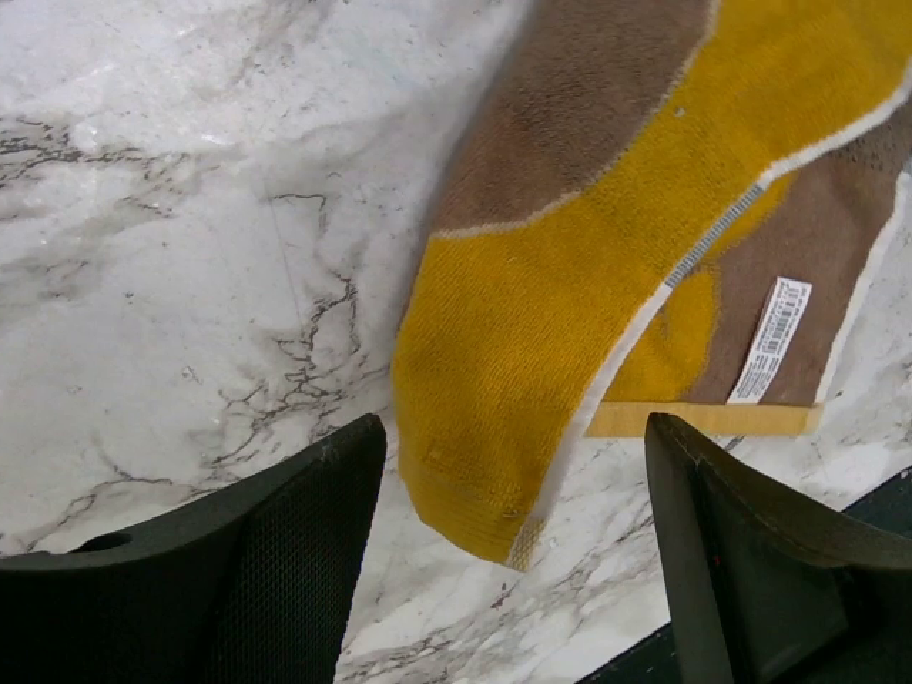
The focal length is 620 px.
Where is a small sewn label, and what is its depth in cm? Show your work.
Pixel: (793, 291)
Endpoints: (746, 402), (796, 280)
Apparent size = √((796 − 746)² + (402 − 280)²) = 132 px
Physical size ≈ 5.1 cm
Depth = focal length × physical size ÷ apparent size = 620 × 5.1 ÷ 132 = 24.0 cm
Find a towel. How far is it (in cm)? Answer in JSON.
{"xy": [661, 220], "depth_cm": 18.7}
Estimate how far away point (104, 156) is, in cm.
16.1
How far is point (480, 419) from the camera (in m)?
0.176
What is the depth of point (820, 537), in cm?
7.5
